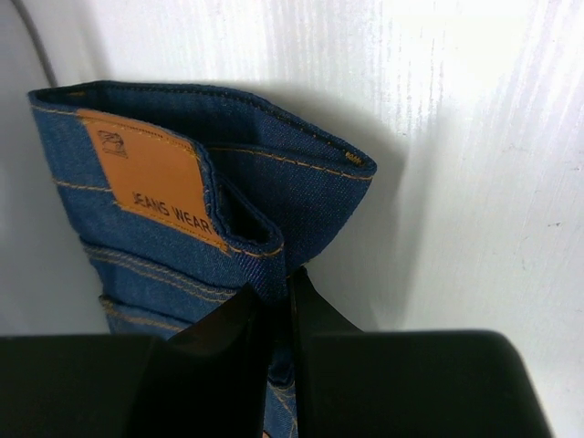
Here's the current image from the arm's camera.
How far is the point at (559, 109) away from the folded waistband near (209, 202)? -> Close to 4.6 in.
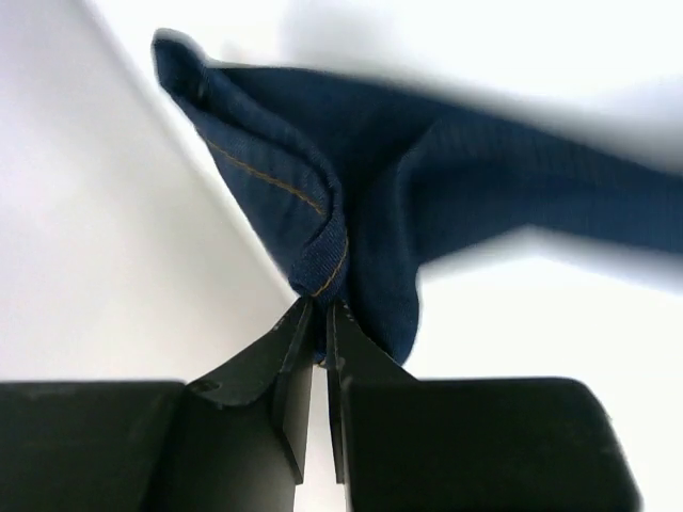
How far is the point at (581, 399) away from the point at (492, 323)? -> Close to 8.0 in.
